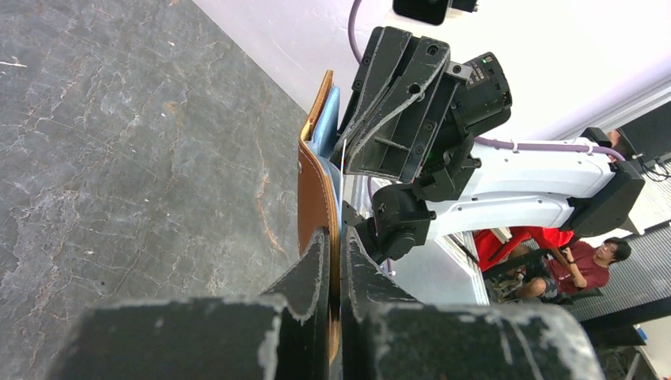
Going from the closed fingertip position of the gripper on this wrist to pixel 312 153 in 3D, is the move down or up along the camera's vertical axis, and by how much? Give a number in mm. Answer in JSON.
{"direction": "up", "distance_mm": 37}

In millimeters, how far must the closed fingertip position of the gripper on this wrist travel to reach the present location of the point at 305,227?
23

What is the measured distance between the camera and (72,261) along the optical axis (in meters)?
0.258

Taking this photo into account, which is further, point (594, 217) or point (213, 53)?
point (213, 53)

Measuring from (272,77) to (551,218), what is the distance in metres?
0.524

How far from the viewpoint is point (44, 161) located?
0.913 ft

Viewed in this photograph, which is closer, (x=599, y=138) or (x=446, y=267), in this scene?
(x=599, y=138)

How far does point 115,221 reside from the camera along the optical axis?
0.298m

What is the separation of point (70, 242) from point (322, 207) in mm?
235

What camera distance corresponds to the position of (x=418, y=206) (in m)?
0.446

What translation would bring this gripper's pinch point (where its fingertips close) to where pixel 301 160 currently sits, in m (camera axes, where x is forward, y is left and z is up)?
(0.020, 0.018, 0.034)

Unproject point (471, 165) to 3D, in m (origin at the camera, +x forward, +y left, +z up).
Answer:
(0.366, -0.140, 0.028)

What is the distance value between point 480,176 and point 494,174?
0.056 ft

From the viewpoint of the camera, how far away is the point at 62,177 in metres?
0.283

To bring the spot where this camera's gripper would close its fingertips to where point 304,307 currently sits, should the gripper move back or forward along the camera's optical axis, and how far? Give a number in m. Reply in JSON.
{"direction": "back", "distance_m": 0.081}

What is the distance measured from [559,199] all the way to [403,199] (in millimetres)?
200

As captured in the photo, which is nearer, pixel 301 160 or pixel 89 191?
pixel 301 160

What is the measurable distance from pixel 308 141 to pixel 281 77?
53.8 centimetres

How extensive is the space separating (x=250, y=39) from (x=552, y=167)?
0.549 meters

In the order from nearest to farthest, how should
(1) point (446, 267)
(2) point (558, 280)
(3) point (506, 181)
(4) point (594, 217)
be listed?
(3) point (506, 181)
(4) point (594, 217)
(1) point (446, 267)
(2) point (558, 280)

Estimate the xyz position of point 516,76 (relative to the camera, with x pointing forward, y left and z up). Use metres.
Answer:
(0.653, -0.337, 0.220)

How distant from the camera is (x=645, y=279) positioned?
3.426 metres

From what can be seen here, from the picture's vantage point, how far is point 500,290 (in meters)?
3.616

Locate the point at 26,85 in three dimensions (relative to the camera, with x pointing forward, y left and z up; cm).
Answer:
(29.9, 27.7, 9.3)

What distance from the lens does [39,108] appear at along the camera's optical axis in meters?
0.298

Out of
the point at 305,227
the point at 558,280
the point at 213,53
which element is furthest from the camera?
the point at 558,280

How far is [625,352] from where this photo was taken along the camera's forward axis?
11.202 feet
